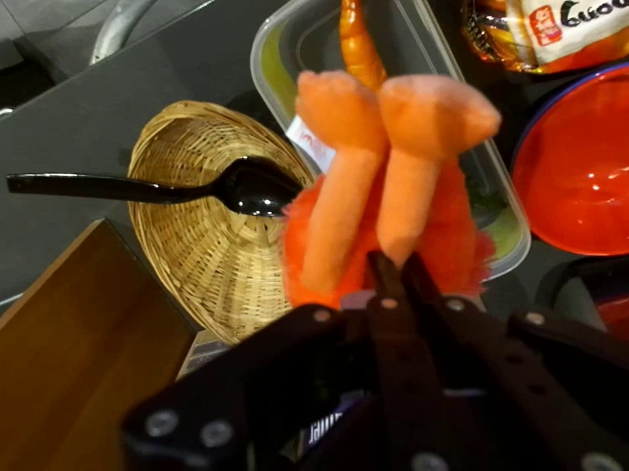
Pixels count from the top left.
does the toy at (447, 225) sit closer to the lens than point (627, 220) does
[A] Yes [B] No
[A]
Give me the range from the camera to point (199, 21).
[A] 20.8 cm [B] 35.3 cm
[B]
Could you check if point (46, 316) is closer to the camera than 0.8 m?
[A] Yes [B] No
[A]
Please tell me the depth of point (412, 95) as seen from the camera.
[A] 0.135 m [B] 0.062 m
[A]
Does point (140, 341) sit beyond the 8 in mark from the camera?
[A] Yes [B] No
[A]
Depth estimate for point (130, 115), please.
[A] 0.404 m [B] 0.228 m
[A]
